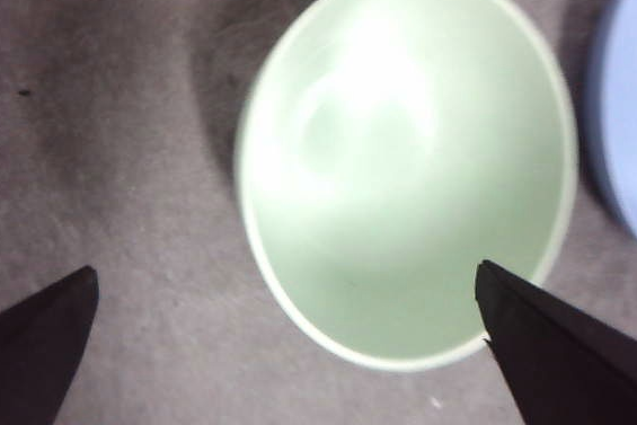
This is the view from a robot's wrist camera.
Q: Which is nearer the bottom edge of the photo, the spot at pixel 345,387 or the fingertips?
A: the spot at pixel 345,387
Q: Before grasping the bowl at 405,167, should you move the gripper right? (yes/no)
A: yes
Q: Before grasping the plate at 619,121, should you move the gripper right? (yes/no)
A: yes
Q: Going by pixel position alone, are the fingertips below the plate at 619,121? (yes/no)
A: yes
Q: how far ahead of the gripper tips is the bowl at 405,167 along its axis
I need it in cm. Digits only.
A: 10.6
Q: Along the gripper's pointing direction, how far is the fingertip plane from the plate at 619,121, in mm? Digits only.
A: 160
